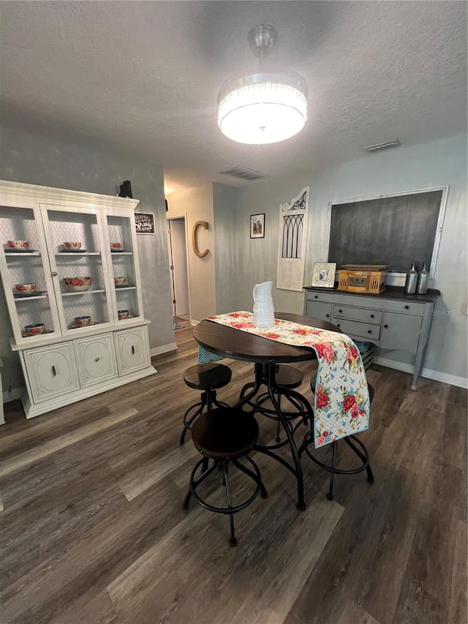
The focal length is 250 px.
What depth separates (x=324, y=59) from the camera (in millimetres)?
1396

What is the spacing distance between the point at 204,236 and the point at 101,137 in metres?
2.03

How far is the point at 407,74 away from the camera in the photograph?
1.51m

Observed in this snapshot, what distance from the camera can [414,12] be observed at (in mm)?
1125

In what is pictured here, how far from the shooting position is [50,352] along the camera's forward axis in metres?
2.27

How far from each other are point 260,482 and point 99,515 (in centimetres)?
91

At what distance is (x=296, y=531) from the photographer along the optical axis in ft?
4.29

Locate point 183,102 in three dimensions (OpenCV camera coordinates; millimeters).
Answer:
(-354, -1481, 1785)

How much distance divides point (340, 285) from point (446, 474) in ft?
6.38

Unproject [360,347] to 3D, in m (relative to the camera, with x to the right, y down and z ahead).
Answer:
(1.51, 0.42, 3.02)

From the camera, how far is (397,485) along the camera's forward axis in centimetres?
155

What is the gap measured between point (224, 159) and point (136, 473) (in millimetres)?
3094

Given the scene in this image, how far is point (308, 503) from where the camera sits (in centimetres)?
145

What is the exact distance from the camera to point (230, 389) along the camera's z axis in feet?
8.53

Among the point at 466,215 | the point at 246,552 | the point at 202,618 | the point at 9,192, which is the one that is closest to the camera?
the point at 202,618

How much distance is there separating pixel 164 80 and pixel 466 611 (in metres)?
3.02

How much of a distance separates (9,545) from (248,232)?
411 centimetres

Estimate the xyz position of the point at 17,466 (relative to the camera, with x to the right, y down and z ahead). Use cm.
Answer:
(-145, 103, 169)

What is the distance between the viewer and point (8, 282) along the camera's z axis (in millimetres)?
2074

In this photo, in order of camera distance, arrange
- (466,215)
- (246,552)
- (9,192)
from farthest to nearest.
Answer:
(466,215) → (9,192) → (246,552)

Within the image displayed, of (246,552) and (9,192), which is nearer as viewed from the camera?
(246,552)

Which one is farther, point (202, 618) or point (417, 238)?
point (417, 238)

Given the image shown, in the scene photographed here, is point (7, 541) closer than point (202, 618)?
No
